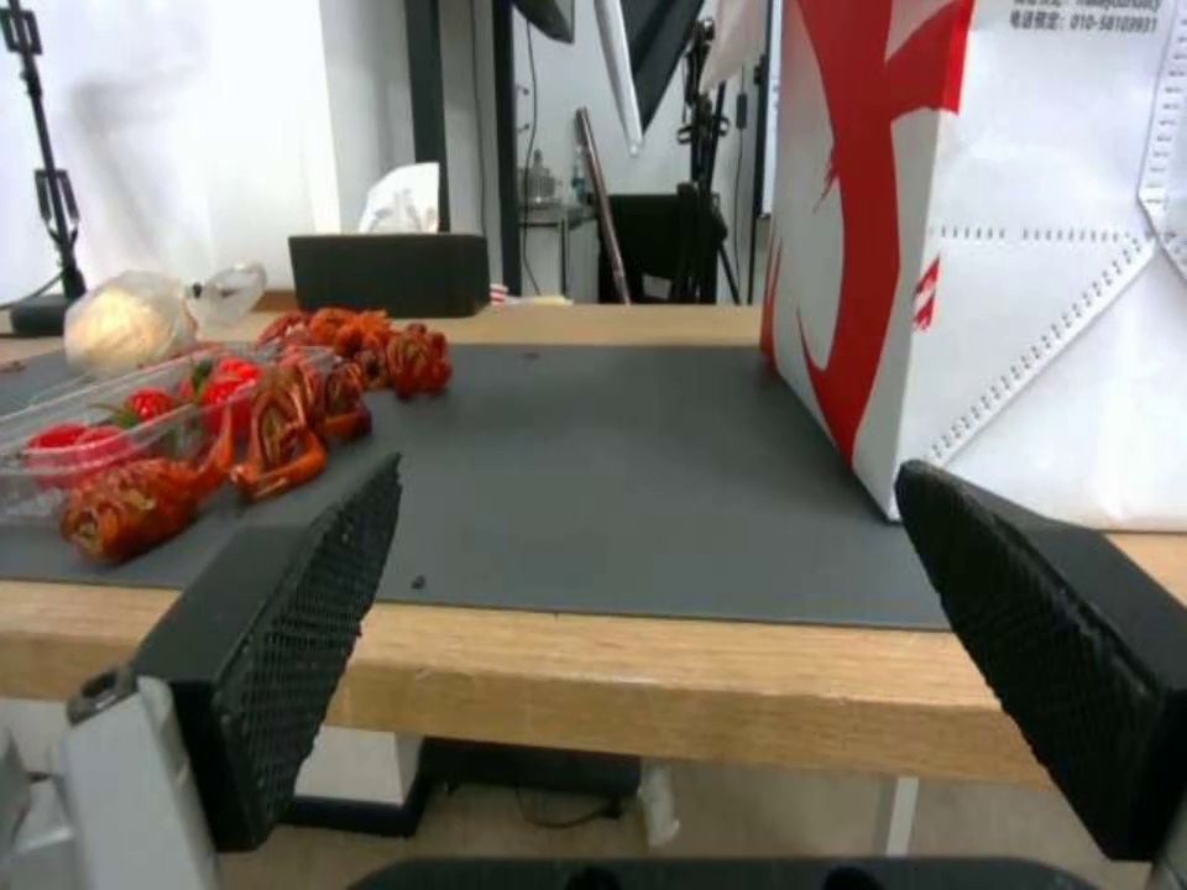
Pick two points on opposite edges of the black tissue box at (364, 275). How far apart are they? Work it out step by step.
True span ~ 24.1 cm
Edges: (293, 275), (489, 275)
Span in pixels = 489 - 293 = 196 px
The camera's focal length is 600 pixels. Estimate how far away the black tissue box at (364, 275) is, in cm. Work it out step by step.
Distance = focal length * true span / span in pixels = 600 * 24.1 / 196 = 73.8 cm
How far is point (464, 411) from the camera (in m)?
0.428
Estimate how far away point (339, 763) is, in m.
1.122
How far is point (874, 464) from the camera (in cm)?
27.8
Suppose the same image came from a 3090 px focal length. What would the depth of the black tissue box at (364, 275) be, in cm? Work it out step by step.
Distance = focal length * true span / span in pixels = 3090 * 24.1 / 196 = 379.9 cm
